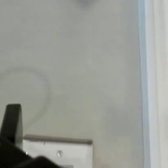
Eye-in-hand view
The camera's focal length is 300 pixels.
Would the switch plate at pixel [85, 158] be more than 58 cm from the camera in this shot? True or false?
false
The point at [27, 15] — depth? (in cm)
34.6 cm
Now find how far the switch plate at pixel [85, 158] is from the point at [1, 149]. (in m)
0.227 m
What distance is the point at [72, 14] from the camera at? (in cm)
36.9 cm
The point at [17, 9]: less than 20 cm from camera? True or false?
false
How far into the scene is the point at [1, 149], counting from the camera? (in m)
0.109 m
